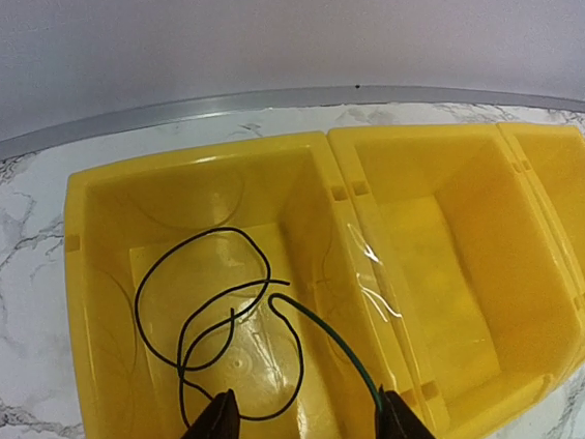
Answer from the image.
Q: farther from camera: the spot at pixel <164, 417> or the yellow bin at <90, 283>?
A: The spot at pixel <164, 417>.
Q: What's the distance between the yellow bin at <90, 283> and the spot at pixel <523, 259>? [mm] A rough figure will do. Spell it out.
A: Two hundred twenty-three millimetres.
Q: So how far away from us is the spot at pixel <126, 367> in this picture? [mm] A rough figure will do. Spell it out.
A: One hundred thirty-five millimetres.
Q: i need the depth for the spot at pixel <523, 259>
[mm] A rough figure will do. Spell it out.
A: One hundred seventy-seven millimetres.
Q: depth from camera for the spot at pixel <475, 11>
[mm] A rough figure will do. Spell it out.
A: Two hundred forty-two millimetres.
